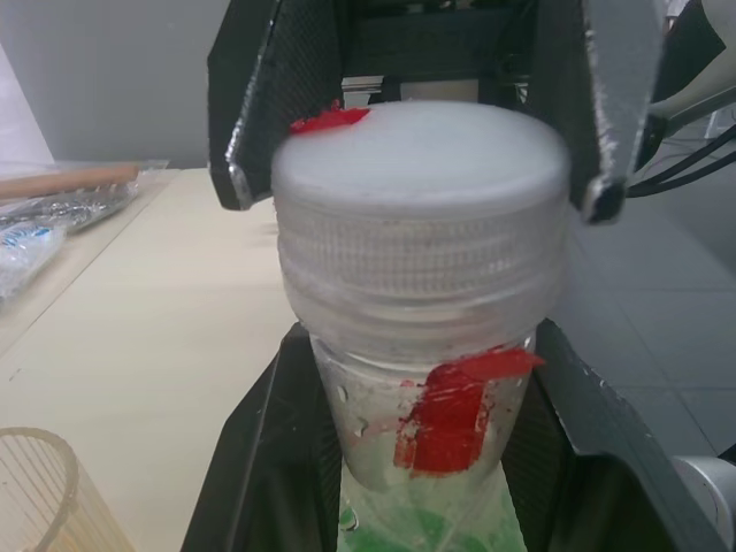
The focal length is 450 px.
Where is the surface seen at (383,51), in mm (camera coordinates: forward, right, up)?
(95, 3, 48)

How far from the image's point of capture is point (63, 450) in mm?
141

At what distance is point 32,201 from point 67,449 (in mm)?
446

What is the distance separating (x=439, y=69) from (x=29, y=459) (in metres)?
0.177

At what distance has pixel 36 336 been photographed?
1.104 ft

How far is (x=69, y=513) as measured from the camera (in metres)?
0.130

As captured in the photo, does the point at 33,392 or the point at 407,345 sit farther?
the point at 33,392

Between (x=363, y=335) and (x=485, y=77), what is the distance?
0.075 metres

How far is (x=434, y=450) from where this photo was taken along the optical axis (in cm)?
6.0

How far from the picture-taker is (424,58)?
0.099 meters

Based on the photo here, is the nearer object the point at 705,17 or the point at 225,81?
the point at 225,81

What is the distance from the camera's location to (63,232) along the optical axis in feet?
1.360

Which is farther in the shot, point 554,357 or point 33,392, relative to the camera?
point 33,392

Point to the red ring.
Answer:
(451, 408)

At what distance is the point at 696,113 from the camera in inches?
9.76

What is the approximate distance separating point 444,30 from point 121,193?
1.669 feet

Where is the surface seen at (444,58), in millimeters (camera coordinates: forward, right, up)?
(99, 17, 48)

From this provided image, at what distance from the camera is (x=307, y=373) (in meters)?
0.064
